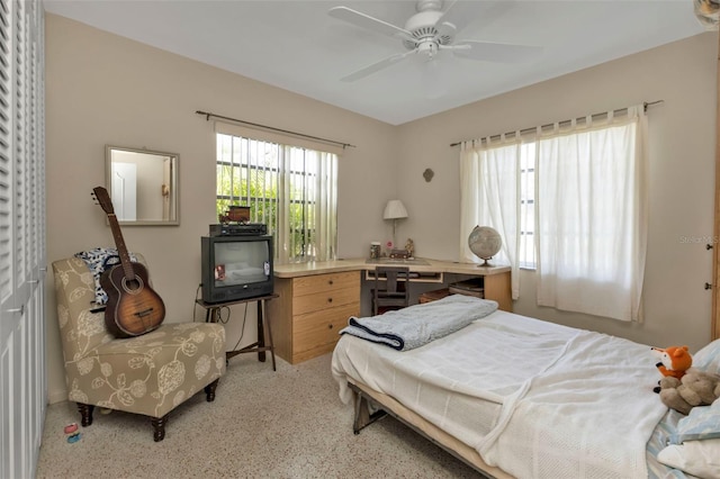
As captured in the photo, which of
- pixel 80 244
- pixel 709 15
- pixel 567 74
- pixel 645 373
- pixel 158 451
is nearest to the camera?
pixel 709 15

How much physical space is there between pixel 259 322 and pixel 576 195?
299 cm

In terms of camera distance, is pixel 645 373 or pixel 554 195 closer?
pixel 645 373

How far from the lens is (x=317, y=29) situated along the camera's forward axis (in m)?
2.29

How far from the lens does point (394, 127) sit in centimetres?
445

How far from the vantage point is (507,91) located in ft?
10.9

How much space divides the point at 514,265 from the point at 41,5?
4.01 metres

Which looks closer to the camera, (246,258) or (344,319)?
(246,258)

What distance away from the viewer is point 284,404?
2256 mm

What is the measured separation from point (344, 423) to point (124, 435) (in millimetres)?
1256

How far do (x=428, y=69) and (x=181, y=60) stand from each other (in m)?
1.98

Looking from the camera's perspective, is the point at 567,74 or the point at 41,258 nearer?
the point at 41,258

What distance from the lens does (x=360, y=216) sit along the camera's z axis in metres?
4.07

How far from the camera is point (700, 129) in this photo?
7.70ft

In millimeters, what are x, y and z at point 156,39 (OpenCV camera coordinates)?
(-1508, -1483, 2459)

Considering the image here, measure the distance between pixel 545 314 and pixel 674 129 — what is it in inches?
69.4

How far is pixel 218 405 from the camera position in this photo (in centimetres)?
221

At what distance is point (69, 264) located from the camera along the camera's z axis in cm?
199

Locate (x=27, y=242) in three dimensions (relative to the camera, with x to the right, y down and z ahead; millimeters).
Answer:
(-1353, 11, 1348)

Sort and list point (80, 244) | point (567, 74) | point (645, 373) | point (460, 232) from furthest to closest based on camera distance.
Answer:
point (460, 232)
point (567, 74)
point (80, 244)
point (645, 373)

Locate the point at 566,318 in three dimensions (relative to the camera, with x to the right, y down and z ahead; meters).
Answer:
(1.88, 0.72, 3.02)

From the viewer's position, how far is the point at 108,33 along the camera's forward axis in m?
2.35

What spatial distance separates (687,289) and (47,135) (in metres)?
4.56
